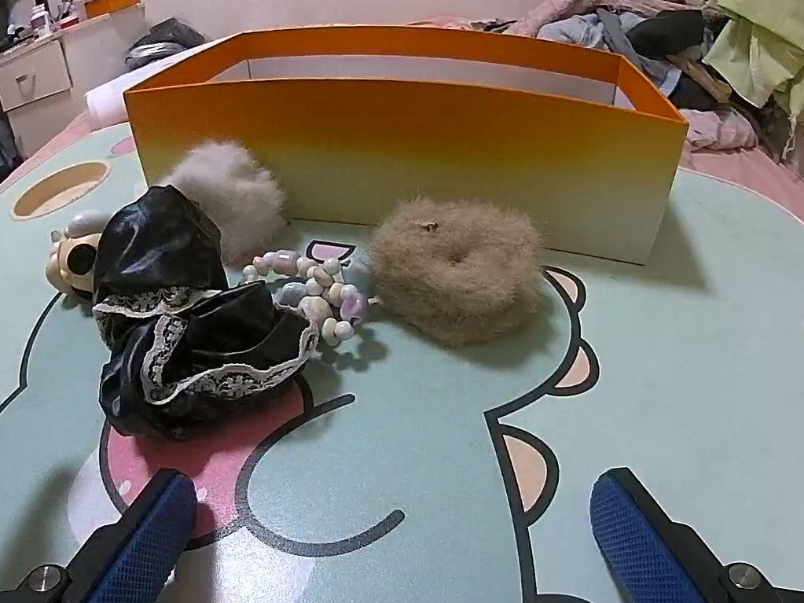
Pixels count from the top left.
Which side should I shove the cream hair clip from, left or right, so it slides out of the frame across the closer side edge? -> right
After rotating the photo 90 degrees clockwise, is the white fluffy scrunchie near <236, 189> lower or higher than the cream hair clip? -> lower
Turning the camera which way, right or left, would succeed in moving the white fluffy scrunchie near <236, 189> toward the centre of the frame? -> left
